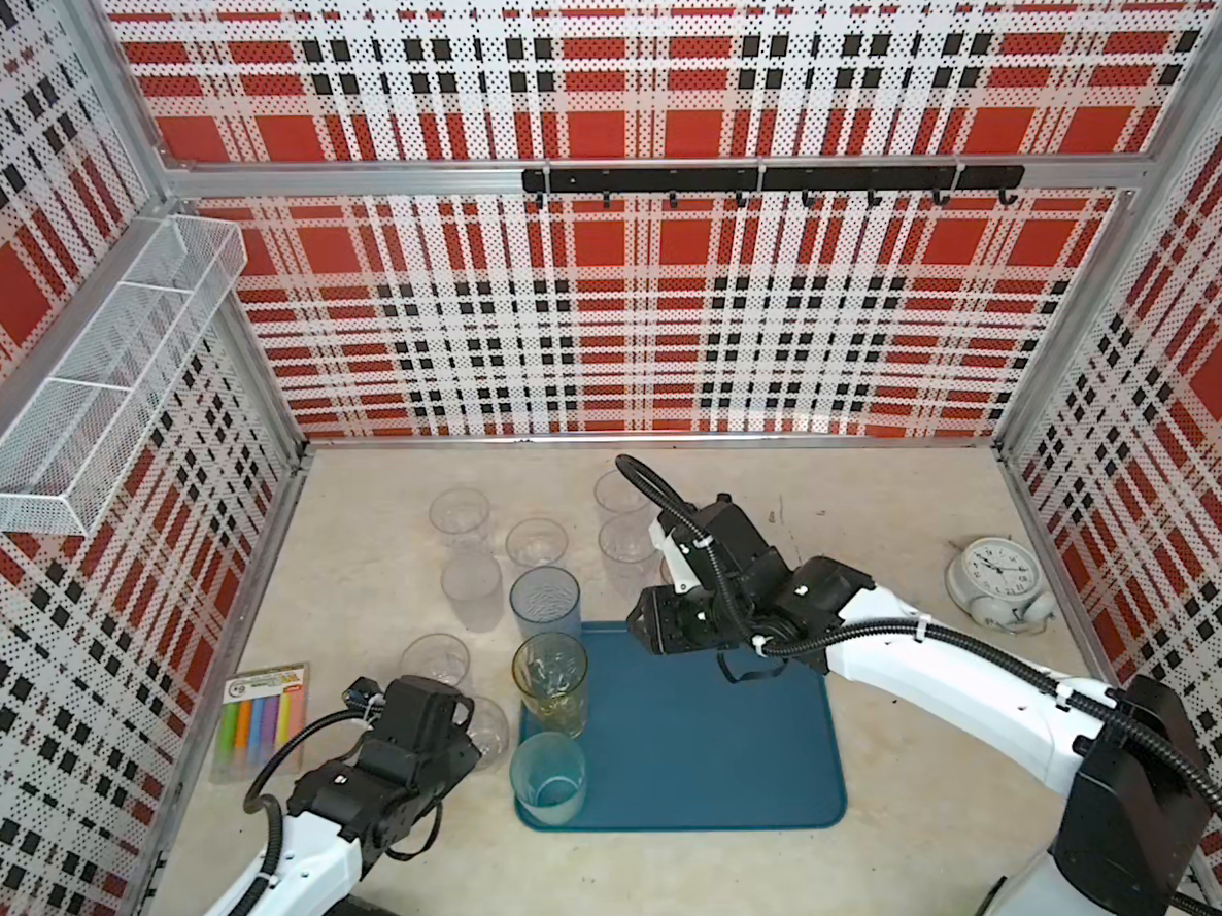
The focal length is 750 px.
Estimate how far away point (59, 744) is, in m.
0.760
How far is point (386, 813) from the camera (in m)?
0.590
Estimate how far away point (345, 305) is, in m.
1.080
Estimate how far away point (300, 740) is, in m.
0.738
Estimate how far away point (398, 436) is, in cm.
128.2
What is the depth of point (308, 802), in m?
0.577
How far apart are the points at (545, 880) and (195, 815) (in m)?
0.416
